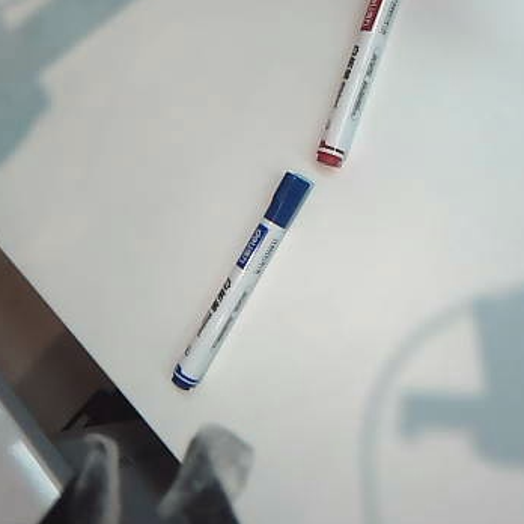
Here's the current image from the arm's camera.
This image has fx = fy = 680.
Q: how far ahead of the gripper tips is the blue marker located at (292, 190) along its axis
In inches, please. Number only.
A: 10.9
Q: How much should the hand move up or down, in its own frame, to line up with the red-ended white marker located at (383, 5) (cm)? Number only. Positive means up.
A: -4.2
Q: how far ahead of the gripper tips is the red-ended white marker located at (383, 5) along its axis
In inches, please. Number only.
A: 13.1
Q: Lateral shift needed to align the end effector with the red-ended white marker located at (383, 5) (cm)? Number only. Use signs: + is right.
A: 9.9
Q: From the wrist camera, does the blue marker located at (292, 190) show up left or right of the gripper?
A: right
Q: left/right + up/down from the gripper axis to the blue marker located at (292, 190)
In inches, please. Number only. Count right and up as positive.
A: [1.9, -5.3]
